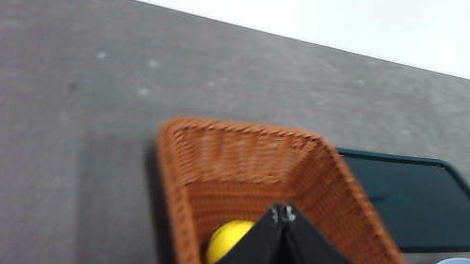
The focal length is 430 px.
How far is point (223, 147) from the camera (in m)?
0.437
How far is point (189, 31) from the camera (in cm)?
71.6
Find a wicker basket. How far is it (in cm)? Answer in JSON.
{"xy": [226, 170], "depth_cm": 44.7}
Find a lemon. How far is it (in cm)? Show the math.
Position in the image: (226, 236)
Edges: (205, 257), (243, 219)
Span in the image = √((243 − 205)² + (257 − 219)²) = 54 px
Physical span ≈ 4.1 cm
Distance from the camera = focal length × physical span / span in the image = 430 × 4.1 / 54 = 32.6 cm
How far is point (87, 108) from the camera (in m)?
0.470
